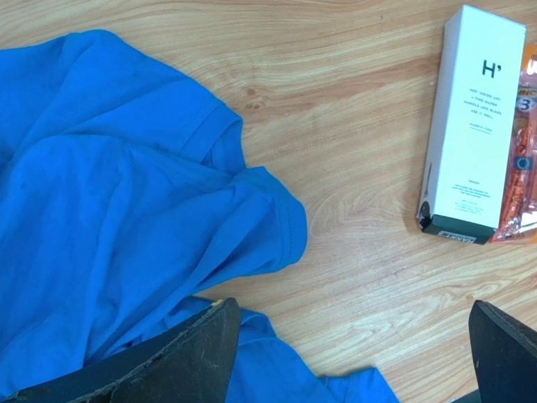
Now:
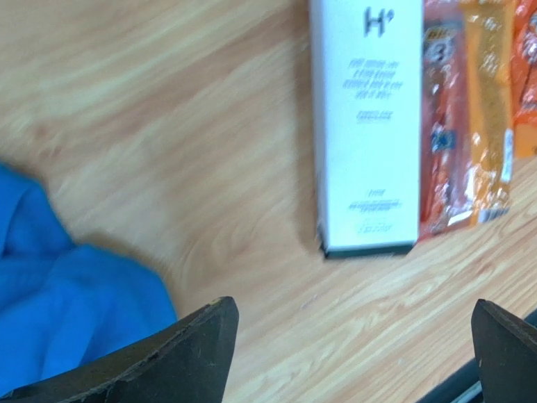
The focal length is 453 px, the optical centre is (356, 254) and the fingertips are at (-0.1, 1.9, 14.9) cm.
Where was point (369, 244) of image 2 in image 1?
[463, 220]
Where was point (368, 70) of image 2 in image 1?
[480, 98]
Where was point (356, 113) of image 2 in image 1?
[468, 123]
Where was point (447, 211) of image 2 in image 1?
[520, 218]
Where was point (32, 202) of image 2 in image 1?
[232, 132]
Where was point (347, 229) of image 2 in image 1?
[449, 203]
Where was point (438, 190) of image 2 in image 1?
[515, 199]
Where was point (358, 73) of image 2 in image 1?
[473, 98]
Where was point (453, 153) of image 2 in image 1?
[530, 174]
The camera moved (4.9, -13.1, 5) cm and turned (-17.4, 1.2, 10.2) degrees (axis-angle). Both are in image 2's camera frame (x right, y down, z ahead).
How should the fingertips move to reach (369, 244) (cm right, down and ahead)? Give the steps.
In image 1: (463, 220)
Lens distortion: small
Corrected for the turn = (463, 220) rotated by (17.4, -1.2, -10.2) degrees = (440, 55)
Shift in y = 55 − 244 = -189 px
Pixels from centre = 55 − 254 = -199 px
Depth = (focal length × move down − pixels from centre × move ahead) / shift = (453 × (-13.1) − (-199) × 5) / (-189) = (-5934.3 − (-995)) / (-189) = -4939.3 / (-189) = 26.1 cm
Right of the camera = (x − centre x) × depth / focal length = (369 − 356) × 26.1 / 453 = 0.7 cm
Down from the camera = (y − centre y) × depth / focal length = (244 − 254) × 26.1 / 453 = -0.6 cm
From the fingertips = (right, down, depth) − fingertips = (0.7, -0.6, 26.1) − (-0.1, 1.9, 14.9) = (0.8, -2.5, 11.2) cm
Would closing now pinch that exact spot? no
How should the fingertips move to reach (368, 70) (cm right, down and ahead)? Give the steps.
In image 1: (480, 98)
Lens distortion: small
Corrected for the turn = (480, 98) rotated by (17.4, -1.2, -10.2) degrees = (443, -102)
Shift in y = -102 − 70 = -172 px
Pixels from centre = -102 − 254 = -356 px
Depth = (focal length × move down − pixels from centre × move ahead) / shift = (453 × (-13.1) − (-356) × 5) / (-172) = (-5934.3 − (-1780)) / (-172) = -4154.3 / (-172) = 24.2 cm
Right of the camera = (x − centre x) × depth / focal length = (368 − 356) × 24.2 / 453 = 0.6 cm
Down from the camera = (y − centre y) × depth / focal length = (70 − 254) × 24.2 / 453 = -9.8 cm
From the fingertips = (right, down, depth) − fingertips = (0.6, -9.8, 24.2) − (-0.1, 1.9, 14.9) = (0.7, -11.7, 9.3) cm
Would closing now pinch that exact spot? no
